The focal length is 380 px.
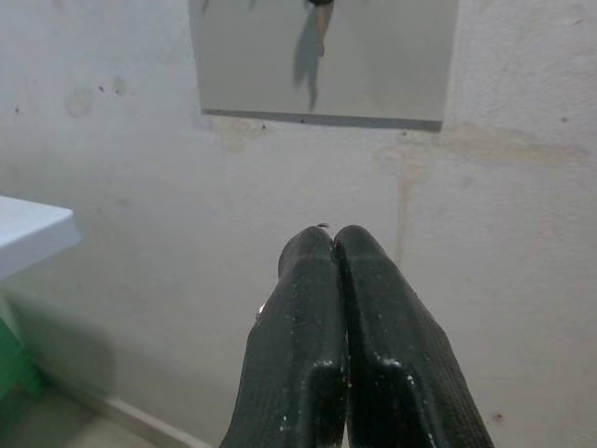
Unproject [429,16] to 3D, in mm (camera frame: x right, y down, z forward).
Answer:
(108, -162, 300)

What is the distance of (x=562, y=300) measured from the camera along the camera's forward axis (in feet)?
1.125

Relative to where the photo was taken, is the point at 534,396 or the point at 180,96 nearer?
the point at 534,396

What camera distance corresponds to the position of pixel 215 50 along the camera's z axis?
16.04 inches

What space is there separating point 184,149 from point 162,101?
65 mm

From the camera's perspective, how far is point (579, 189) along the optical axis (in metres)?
0.303

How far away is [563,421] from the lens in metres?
0.385

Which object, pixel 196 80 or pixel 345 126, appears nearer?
pixel 345 126

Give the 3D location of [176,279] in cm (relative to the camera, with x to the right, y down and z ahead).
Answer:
(-19.2, 9.8, 61.1)

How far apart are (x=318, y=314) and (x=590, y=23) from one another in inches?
12.70

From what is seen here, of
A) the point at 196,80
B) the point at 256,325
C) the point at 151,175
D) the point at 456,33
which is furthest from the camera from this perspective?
the point at 151,175

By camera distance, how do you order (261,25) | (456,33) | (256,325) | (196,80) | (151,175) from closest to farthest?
1. (256,325)
2. (456,33)
3. (261,25)
4. (196,80)
5. (151,175)

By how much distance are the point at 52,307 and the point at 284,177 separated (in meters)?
0.772

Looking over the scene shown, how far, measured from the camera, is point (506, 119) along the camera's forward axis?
0.307m

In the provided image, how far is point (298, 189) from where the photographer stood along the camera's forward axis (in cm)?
42.8

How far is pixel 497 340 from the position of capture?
1.270ft

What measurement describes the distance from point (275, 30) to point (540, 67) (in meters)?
0.230

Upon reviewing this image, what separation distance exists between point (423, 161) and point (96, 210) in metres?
0.546

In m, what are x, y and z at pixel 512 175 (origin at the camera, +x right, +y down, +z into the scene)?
(0.187, -0.038, 0.321)

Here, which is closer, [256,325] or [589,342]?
[256,325]

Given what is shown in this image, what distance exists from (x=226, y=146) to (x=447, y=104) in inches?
9.89

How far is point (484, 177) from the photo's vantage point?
33.3 centimetres

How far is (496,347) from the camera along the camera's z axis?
15.38 inches
